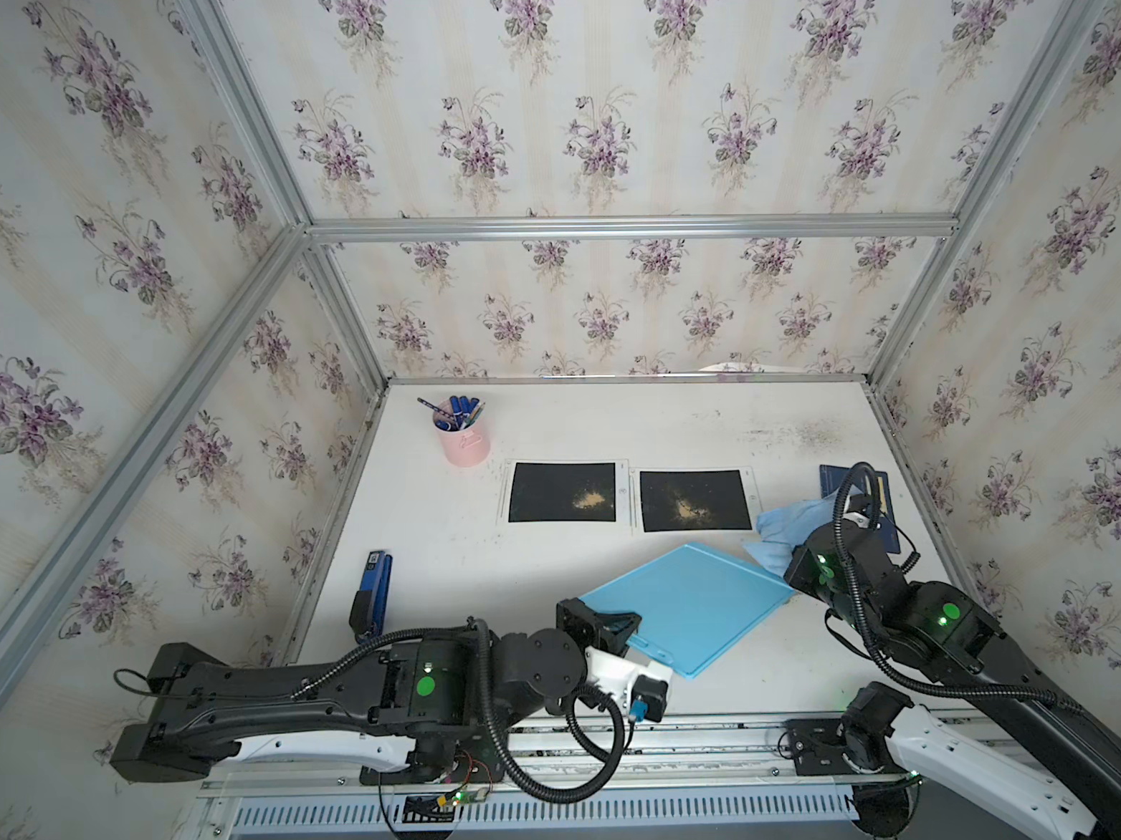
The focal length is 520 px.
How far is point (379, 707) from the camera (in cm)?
44.3
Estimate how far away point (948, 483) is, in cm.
105.2
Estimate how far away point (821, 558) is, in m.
0.55
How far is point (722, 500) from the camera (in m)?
1.02
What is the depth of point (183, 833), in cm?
69.4
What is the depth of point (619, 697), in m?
0.51
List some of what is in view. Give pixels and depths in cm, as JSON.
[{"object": "pink pen cup", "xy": [467, 446], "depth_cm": 101.9}, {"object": "small green circuit board", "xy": [461, 798], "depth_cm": 71.1}]
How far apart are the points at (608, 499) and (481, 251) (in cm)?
54.9
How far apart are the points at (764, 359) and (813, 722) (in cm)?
77.9
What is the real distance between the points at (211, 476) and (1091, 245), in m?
1.31
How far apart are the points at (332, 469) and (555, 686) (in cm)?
85.5
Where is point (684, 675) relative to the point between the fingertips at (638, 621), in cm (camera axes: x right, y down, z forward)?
4.3, 2.1, -9.5
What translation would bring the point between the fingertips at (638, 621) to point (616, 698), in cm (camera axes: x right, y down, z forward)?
-2.7, 2.8, -12.7
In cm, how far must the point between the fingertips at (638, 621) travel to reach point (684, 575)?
14.2
